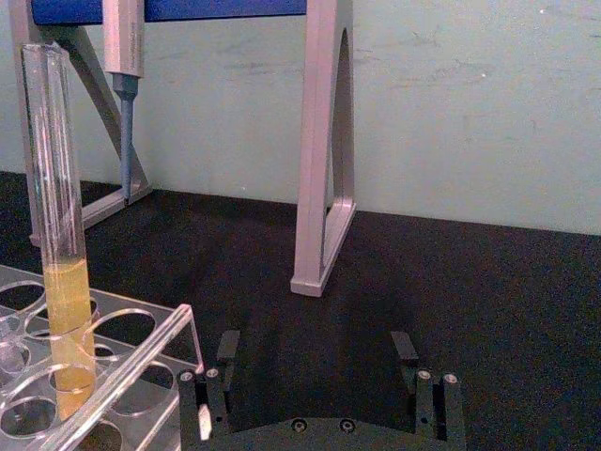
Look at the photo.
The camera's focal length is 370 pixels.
The test tube located at (59, 226) sits 0.159 m from the camera.
The camera is separated from the surface at (433, 217) by 0.425 m.
Of the surface at (533, 257) and the surface at (94, 38), nearest the camera position is the surface at (533, 257).
In camera coordinates, the surface at (85, 161) has a depth of 0.542 m.
The distance from the camera to the surface at (345, 339) is 0.255 m.
From where the picture was taken, the surface at (303, 113) is about 0.267 m away.
The actual distance between the test tube located at (59, 226) and the surface at (533, 257) is close to 0.371 m.
